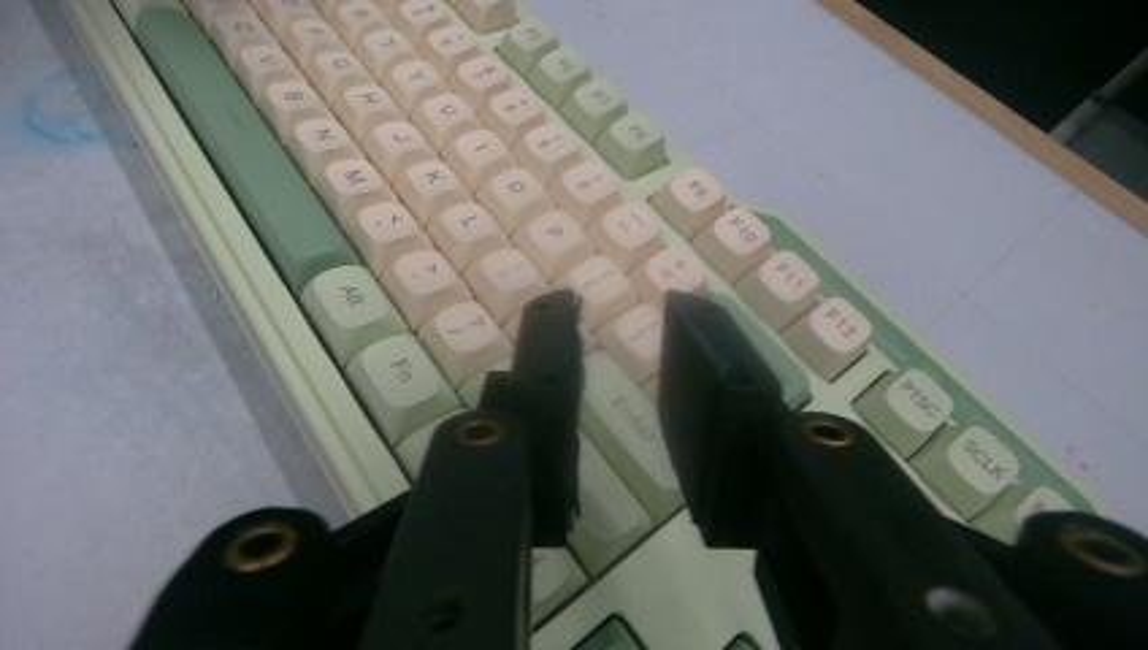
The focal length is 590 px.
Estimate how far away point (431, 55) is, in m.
0.197
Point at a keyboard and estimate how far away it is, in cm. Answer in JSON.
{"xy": [415, 171], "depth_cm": 16.5}
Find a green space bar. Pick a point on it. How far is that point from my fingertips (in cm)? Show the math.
Where the fingertips would meet: pixel (619, 359), depth: about 11.2 cm
Green space bar: pixel (296, 231), depth: about 14.6 cm
Forward = object depth - fingertip depth = 14.6 - 11.2 = 3.4 cm
Right of the fingertips: about -7.8 cm
Down from the fingertips: about -3.0 cm
Total distance = sqrt(forward^2 + right^2 + down^2) = sqrt(3.4^2 + (-7.8)^2 + (-3.0)^2) = 9.0 cm
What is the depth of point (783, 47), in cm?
33.4
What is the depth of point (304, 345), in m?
0.137
